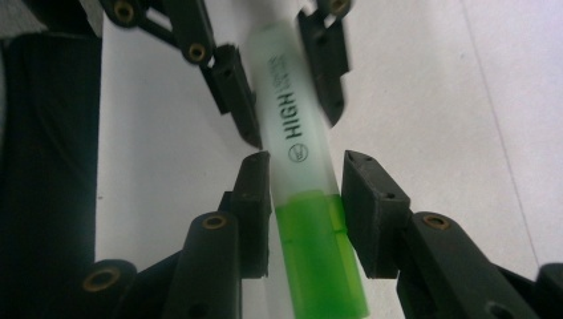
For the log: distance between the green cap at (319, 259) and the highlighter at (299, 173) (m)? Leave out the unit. 0.024
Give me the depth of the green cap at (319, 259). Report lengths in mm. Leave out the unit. 78
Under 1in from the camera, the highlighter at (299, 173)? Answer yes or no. no
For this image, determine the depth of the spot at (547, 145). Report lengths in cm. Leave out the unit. 14.3
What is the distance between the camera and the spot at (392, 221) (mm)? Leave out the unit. 69
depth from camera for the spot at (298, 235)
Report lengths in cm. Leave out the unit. 8.0
